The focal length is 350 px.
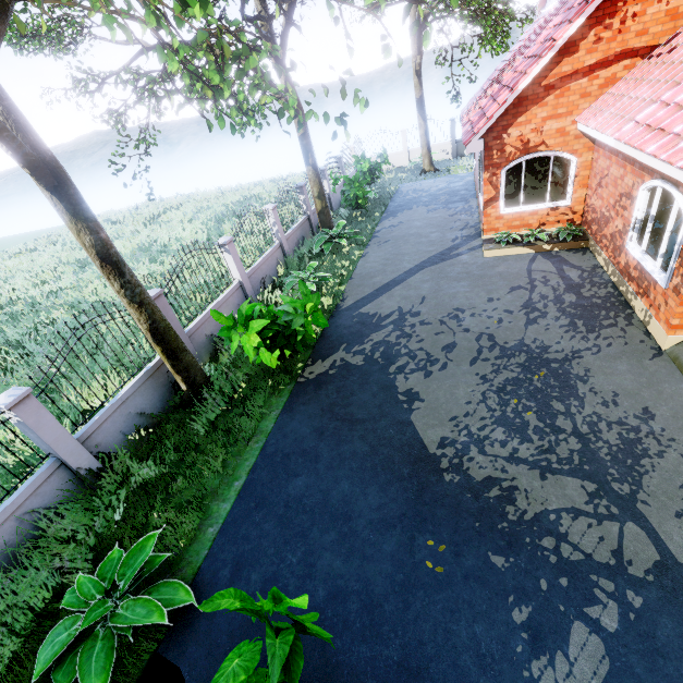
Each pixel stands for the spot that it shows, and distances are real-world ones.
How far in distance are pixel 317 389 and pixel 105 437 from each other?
4.34m

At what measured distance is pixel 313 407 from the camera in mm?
7479

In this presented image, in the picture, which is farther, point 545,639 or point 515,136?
point 515,136

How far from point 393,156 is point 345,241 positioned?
51.2 ft

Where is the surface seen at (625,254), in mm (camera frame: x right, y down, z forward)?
(6594, -2026, 8046)

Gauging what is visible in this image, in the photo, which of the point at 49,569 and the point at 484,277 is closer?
the point at 49,569

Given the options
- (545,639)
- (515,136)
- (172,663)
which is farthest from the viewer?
(515,136)

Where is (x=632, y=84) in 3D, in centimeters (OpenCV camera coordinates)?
(683, -604, 813)

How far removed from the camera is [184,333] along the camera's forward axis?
28.8 ft

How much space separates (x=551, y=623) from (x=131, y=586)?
525 cm

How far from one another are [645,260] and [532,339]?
8.74 ft

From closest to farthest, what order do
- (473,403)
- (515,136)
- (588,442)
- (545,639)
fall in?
(545,639), (588,442), (473,403), (515,136)

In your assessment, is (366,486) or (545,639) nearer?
(545,639)

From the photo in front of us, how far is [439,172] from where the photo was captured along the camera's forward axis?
22.7 metres

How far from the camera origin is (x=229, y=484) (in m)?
6.42

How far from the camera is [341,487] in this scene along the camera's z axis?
19.0 ft

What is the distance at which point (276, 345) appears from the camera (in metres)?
7.92

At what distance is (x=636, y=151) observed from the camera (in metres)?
6.37

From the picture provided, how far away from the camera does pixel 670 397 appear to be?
580 centimetres

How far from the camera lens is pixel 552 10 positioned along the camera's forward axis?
40.5 ft

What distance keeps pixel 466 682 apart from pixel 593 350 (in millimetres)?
6102

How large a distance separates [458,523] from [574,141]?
1076cm

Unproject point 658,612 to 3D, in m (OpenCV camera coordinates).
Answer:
(3.41, 2.92, 3.76)
